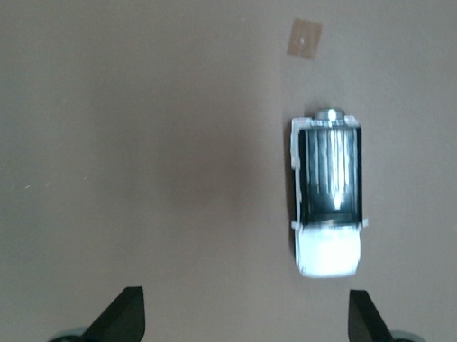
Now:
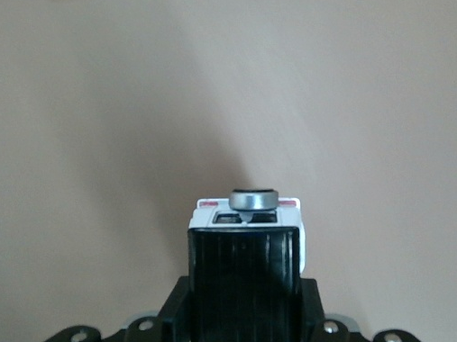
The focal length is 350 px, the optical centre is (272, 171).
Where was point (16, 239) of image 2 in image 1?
[176, 241]
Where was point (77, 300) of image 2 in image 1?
[201, 310]
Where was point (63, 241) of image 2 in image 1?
[213, 257]
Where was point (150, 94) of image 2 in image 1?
hidden
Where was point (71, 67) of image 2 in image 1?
[286, 117]
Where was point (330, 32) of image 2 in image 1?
out of view
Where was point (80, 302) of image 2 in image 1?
[203, 313]
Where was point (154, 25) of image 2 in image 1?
[370, 107]
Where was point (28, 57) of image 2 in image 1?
[255, 95]
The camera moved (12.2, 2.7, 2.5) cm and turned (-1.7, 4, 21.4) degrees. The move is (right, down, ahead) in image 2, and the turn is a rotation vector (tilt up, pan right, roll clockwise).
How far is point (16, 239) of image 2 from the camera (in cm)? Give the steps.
Match in image 1: (176, 241)
Lens distortion: small
Corrected for the turn = (176, 241) rotated by (1.7, -4, -21.4) degrees = (181, 267)
Shift in x = 181 − 16 = 165 px
Pixels from centre = 181 − 272 = -91 px
Depth = (focal length × move right − pixels from centre × move ahead) ÷ shift = (350 × 12.2 − (-91) × 2.5) ÷ 165 = (4270 − (-227.5)) ÷ 165 = 4497.5 ÷ 165 = 27.3 cm
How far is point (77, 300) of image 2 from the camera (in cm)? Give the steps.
Match in image 1: (201, 310)
Lens distortion: small
Corrected for the turn = (201, 310) rotated by (1.7, -4, -21.4) degrees = (231, 321)
Shift in x = 231 − 77 = 154 px
Pixels from centre = 231 − 272 = -41 px
Depth = (focal length × move right − pixels from centre × move ahead) ÷ shift = (350 × 12.2 − (-41) × 2.5) ÷ 154 = (4270 − (-102.5)) ÷ 154 = 4372.5 ÷ 154 = 28.4 cm
